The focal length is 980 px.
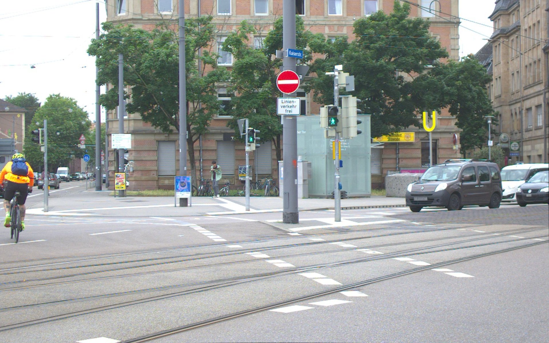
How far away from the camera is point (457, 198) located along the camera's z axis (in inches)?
1306

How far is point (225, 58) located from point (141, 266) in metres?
44.2

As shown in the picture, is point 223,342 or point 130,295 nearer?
point 223,342

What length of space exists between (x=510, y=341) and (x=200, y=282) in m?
4.94

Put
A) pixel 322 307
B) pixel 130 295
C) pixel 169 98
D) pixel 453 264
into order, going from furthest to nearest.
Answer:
pixel 169 98
pixel 453 264
pixel 130 295
pixel 322 307

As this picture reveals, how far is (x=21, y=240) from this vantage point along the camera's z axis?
63.7ft

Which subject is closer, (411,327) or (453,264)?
(411,327)

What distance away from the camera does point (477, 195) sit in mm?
33998

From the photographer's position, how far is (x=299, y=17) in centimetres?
5885

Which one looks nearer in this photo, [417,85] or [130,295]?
[130,295]

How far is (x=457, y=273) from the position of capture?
43.4 ft

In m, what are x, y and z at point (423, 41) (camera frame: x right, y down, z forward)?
(9.01, -7.51, 58.41)

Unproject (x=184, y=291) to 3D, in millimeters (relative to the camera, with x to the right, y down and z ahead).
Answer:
(-1023, 1430, 11418)

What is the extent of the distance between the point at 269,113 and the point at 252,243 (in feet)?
136

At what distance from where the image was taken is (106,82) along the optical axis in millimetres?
57171

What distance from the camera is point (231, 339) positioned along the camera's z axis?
8.17 metres

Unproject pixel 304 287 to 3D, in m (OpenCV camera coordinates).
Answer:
(0.38, 1.40, 11.60)

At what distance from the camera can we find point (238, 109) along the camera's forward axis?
61485 mm

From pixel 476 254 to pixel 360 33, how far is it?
5357cm

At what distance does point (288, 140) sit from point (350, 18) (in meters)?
12.3

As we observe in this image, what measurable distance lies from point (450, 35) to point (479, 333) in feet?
205

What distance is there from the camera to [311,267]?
14.2m

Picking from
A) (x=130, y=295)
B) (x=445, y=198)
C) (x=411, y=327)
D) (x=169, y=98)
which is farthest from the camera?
(x=169, y=98)
